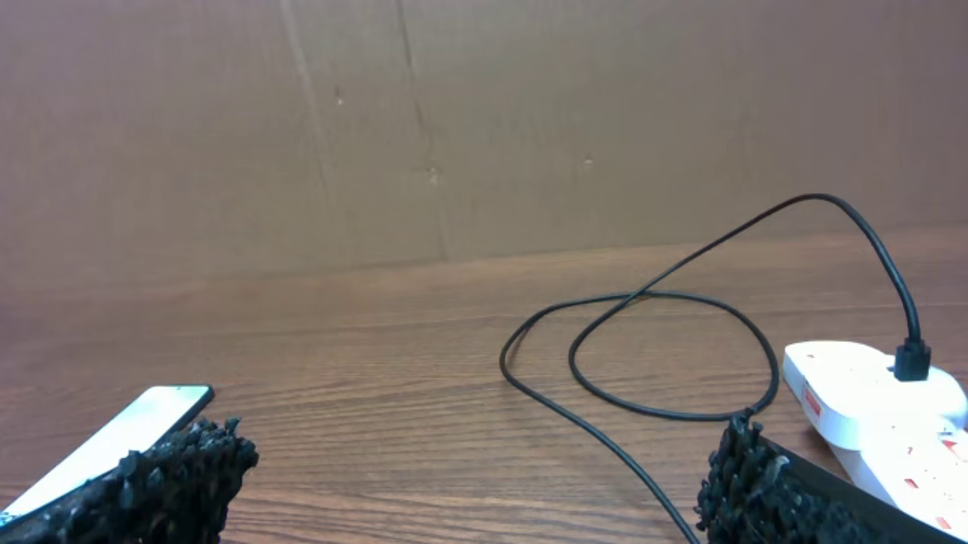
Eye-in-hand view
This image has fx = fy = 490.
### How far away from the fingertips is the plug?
29.9 cm

